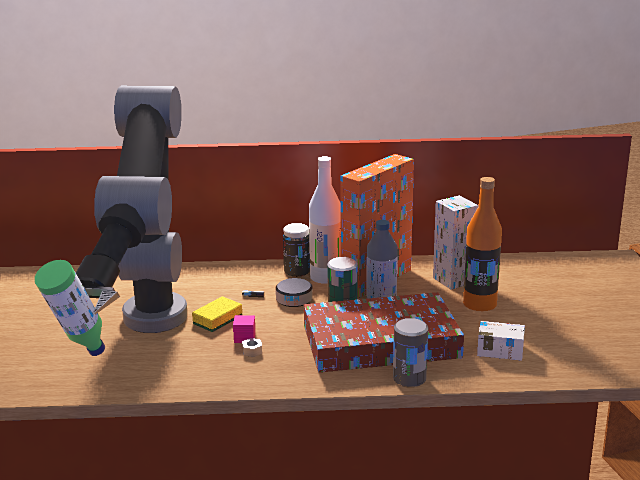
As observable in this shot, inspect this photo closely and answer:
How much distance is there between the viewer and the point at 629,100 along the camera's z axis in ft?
20.880

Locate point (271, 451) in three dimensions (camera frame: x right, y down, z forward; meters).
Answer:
(-0.143, 0.623, 2.824)

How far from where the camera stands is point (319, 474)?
2.864 meters

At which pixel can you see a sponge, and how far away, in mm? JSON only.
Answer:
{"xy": [216, 314], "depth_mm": 2091}

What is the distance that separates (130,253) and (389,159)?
63.2cm

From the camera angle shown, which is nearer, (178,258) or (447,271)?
(178,258)

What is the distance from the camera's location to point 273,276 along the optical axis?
7.622ft

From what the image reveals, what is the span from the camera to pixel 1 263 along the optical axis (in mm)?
2544

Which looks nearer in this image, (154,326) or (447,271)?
(154,326)

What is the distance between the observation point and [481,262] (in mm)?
2100

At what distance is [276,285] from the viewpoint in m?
2.208

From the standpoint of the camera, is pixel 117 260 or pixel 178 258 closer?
pixel 117 260

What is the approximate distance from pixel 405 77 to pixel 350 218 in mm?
3804

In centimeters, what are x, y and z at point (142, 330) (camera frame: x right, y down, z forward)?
(-38.4, 19.6, 207.6)

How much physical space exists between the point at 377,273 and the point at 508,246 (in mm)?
582

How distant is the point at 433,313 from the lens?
2.028 meters

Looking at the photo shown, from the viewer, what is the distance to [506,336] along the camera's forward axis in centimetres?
194.8

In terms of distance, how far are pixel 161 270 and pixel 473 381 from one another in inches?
27.07

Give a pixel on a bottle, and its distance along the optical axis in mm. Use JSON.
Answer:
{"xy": [382, 263], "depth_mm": 2123}
